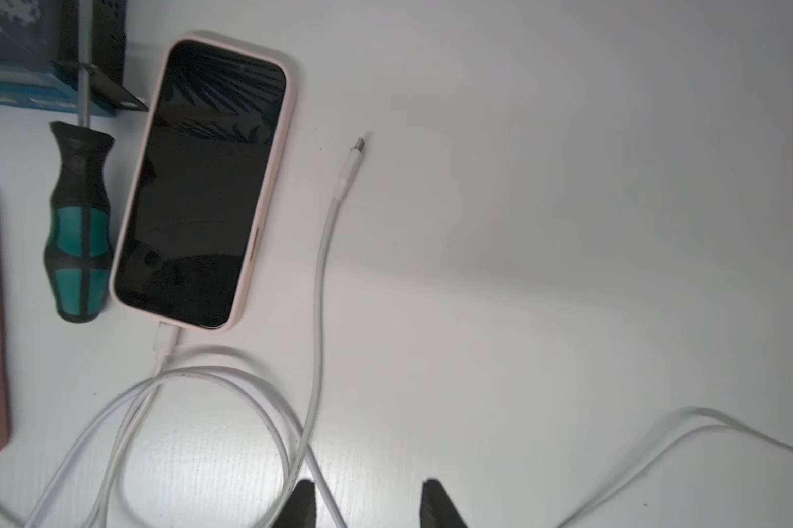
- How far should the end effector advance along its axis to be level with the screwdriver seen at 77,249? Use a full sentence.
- The forward offset of the screwdriver seen at 77,249 from the gripper's fingertips along the tool axis is 11 centimetres.
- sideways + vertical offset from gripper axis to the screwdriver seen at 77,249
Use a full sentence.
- The in-plane displacement from the gripper axis to the screwdriver seen at 77,249 amounts to 15 centimetres left and 3 centimetres up.
